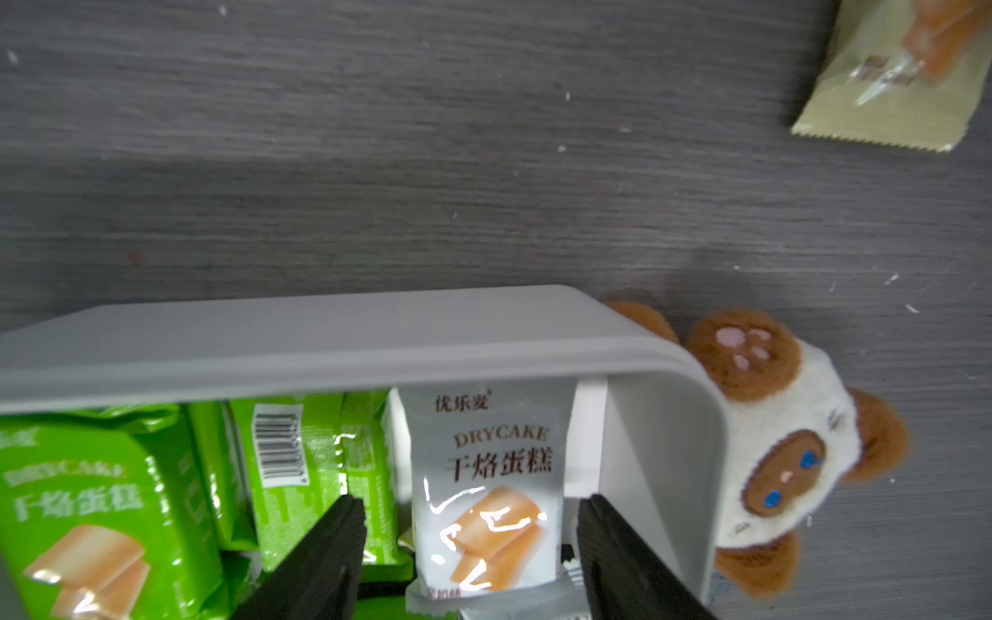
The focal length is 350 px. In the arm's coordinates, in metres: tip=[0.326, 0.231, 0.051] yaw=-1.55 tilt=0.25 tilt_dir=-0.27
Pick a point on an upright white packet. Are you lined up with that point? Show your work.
Upright white packet: at (488, 483)
Where the gripper would land: (483, 495)
Gap right in the picture: about 0.002 m
Gap up in the picture: about 0.004 m
Picture right, in the arm's axes = (cos(yaw), sin(yaw)) = (cos(-1.55), sin(-1.55)) = (0.021, -1.000)
Picture up, in the arm's axes = (-sin(yaw), cos(yaw)) = (1.000, 0.021)
Move = gap right * picture right + gap up * picture up = 0.002 * (0.021, -1.000) + 0.004 * (1.000, 0.021) = (0.004, -0.002) m
Target = tip + move = (0.326, 0.231) + (0.004, -0.002) = (0.330, 0.229) m
Distance to move = sqrt(0.004^2 + (-0.002)^2) = 0.004 m
Lined up (within 0.02 m)? 0.004 < 0.02, so yes
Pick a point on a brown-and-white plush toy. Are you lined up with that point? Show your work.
Brown-and-white plush toy: at (778, 456)
Where the gripper would land: (483, 495)
Gap right in the picture: about 0.090 m
Gap up in the picture: about 0.008 m
Picture right, in the arm's axes = (cos(yaw), sin(yaw)) = (cos(-1.55), sin(-1.55)) = (0.021, -1.000)
Picture up, in the arm's axes = (-sin(yaw), cos(yaw)) = (1.000, 0.021)
Move = gap right * picture right + gap up * picture up = 0.090 * (0.021, -1.000) + 0.008 * (1.000, 0.021) = (0.010, -0.090) m
Target = tip + move = (0.326, 0.231) + (0.010, -0.090) = (0.336, 0.141) m
Distance to move = sqrt(0.010^2 + (-0.090)^2) = 0.091 m
Lined up (within 0.02 m)? 0.091 >= 0.02, so no
